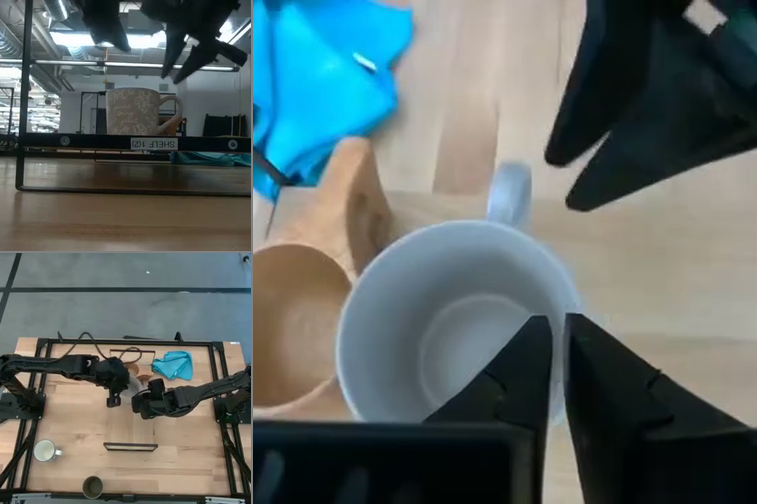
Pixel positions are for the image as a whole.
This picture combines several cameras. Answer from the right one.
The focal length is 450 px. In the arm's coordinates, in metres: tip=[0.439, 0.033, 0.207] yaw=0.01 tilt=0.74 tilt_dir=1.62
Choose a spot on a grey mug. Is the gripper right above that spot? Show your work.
Grey mug: at (456, 333)
Where the gripper would land: (543, 404)
Gap right in the picture ≈ -0.053 m
Gap up in the picture ≈ 0.039 m
Picture right, in the arm's axes = (cos(yaw), sin(yaw)) = (cos(0.01), sin(0.01)) = (1.000, 0.010)
Picture up, in the arm's axes = (-sin(yaw), cos(yaw)) = (-0.010, 1.000)
Move = gap right · picture right + gap up · picture up = -0.053 · (1.000, 0.010) + 0.039 · (-0.010, 1.000) = (-0.053, 0.038) m
Target = tip + move = (0.439, 0.033) + (-0.053, 0.038) = (0.386, 0.071) m
Distance to move = √((-0.053)² + 0.038²) = 0.065 m
Lined up (within 0.02 m)? 0.065 ≥ 0.02, so no
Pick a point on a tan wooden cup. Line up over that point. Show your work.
Tan wooden cup: at (264, 329)
Where the gripper would land: (543, 404)
Gap right in the picture ≈ -0.155 m
Gap up in the picture ≈ 0.035 m
Picture right, in the arm's axes = (cos(yaw), sin(yaw)) = (cos(0.01), sin(0.01)) = (1.000, 0.010)
Picture up, in the arm's axes = (-sin(yaw), cos(yaw)) = (-0.010, 1.000)
Move = gap right · picture right + gap up · picture up = -0.155 · (1.000, 0.010) + 0.035 · (-0.010, 1.000) = (-0.155, 0.033) m
Target = tip + move = (0.439, 0.033) + (-0.155, 0.033) = (0.284, 0.066) m
Distance to move = √((-0.155)² + 0.033²) = 0.158 m
Lined up before moving (within 0.02 m)? 0.158 ≥ 0.02, so no
